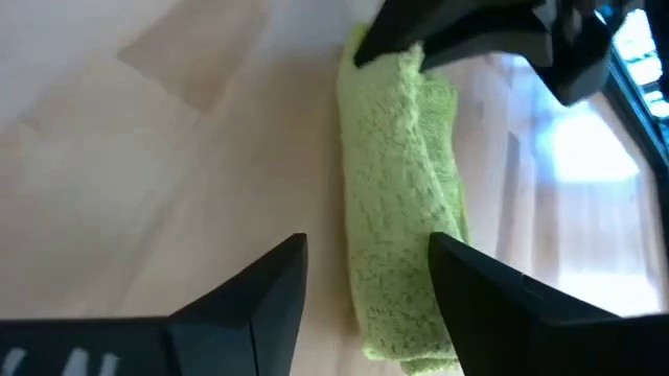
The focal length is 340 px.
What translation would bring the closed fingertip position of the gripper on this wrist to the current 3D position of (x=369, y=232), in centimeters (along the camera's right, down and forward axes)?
(0.2, -0.3, 1.6)

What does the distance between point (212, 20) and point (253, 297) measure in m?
0.12

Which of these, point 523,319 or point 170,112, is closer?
point 523,319

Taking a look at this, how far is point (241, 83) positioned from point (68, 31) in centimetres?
5.8

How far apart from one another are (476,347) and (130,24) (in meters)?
0.15

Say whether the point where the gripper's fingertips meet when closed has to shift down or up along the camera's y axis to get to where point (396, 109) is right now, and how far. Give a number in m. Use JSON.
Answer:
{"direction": "up", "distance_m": 0.052}

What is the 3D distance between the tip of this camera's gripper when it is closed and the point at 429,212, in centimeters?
2.7

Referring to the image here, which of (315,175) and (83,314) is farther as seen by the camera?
(315,175)

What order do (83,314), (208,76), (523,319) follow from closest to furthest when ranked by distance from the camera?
(523,319)
(83,314)
(208,76)

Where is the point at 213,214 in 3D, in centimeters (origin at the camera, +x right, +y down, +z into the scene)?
(-4.4, 0.9, 12.2)

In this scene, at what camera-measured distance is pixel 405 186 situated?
12.5 cm

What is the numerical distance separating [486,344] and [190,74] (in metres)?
0.13

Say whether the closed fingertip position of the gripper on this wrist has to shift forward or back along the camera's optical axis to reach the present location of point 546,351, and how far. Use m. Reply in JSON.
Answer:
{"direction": "back", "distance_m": 0.054}

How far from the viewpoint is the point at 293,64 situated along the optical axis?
0.531 feet

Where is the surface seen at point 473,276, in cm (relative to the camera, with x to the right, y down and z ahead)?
(3.1, 2.0, 7.7)

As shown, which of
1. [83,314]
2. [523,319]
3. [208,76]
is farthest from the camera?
[208,76]

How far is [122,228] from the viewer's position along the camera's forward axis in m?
0.10

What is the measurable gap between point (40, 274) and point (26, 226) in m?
0.01

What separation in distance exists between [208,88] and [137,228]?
59 mm

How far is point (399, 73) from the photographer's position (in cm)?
14.5

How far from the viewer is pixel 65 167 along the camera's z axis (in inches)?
3.82

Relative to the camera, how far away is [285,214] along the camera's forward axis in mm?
142

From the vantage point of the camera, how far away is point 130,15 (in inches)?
4.65

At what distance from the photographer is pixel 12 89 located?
9.3 centimetres

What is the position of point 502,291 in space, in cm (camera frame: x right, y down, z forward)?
(3.3, 2.0, 6.6)

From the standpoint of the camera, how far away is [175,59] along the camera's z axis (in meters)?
0.12
